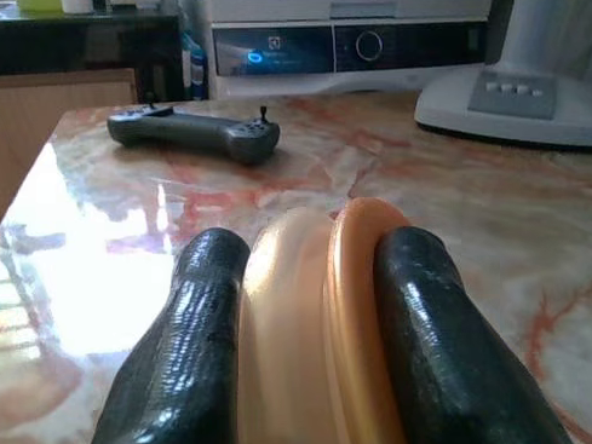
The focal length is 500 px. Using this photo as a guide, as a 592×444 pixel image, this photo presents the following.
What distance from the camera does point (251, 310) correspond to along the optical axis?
3.35 inches

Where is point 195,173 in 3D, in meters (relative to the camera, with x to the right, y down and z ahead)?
(-0.105, -0.050, 0.507)

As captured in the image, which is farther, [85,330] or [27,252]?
[27,252]

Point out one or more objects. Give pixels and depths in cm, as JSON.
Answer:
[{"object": "container", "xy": [322, 346], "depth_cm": 7.7}]

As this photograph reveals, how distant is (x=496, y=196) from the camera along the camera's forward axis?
478mm

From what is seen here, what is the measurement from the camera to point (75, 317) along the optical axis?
30.1 cm

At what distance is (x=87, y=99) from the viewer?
0.922 m

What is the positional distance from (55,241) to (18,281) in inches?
2.13

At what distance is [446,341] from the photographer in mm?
66

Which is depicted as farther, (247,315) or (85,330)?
(85,330)

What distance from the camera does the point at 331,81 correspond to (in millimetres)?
896

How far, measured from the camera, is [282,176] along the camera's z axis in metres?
0.506

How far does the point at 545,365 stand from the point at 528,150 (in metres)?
0.385

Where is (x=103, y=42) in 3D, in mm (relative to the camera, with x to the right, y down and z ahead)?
(-355, -330, 890)

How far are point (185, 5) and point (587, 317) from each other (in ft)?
2.918

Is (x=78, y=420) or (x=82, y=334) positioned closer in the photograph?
(x=78, y=420)

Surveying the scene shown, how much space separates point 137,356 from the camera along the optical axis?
6.7cm

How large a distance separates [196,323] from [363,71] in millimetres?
904
